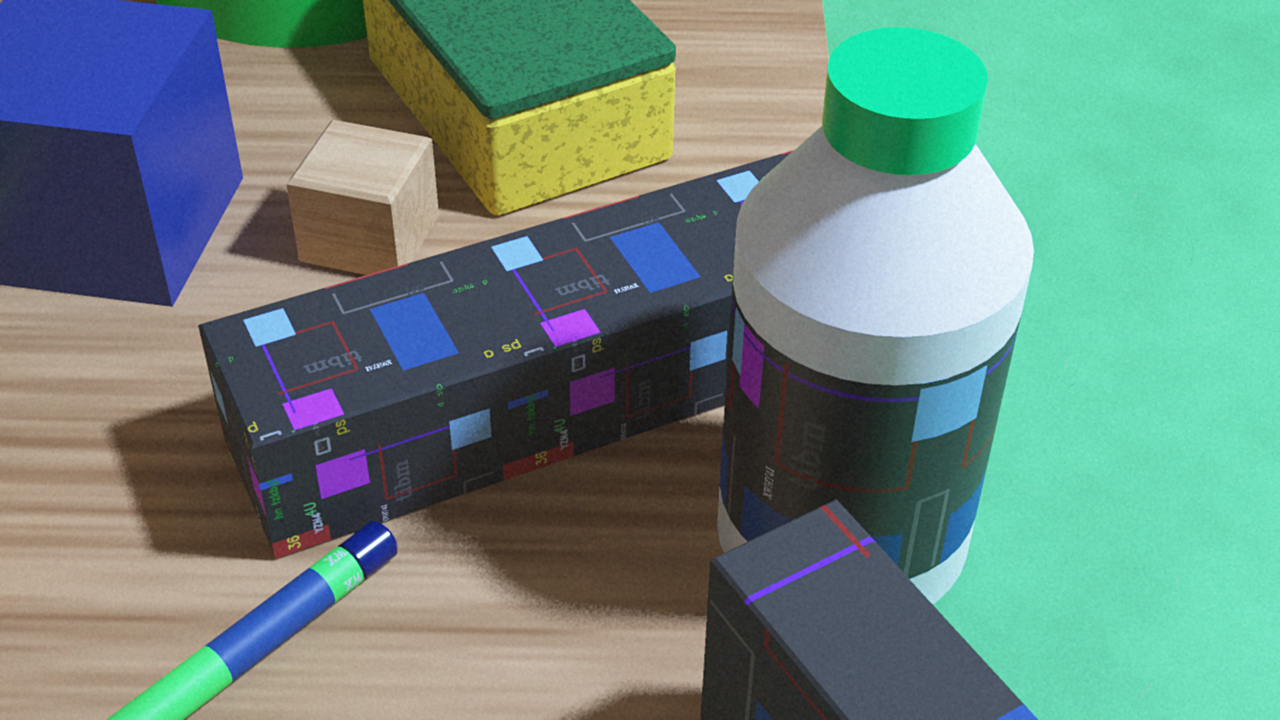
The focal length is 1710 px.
<question>How far is the block located at (363,198) beyond the bottle located at (875,311) as seen from the camera? (Unit: mm)</question>
<answer>128mm</answer>
<question>Distance of the box located at (479,360) from camera < 260mm?</question>
<answer>No</answer>
<question>Which has the lower depth value, the point at (428,350) or the point at (846,207)?</question>
<answer>The point at (846,207)</answer>
